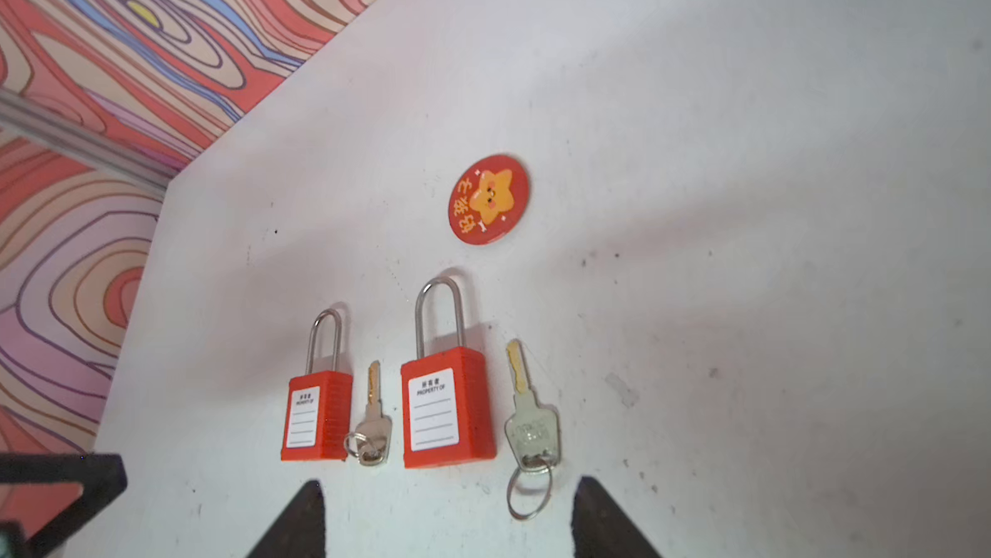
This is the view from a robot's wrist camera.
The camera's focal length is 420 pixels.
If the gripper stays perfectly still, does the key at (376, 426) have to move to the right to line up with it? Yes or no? yes
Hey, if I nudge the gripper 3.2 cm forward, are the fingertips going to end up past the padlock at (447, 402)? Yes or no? no
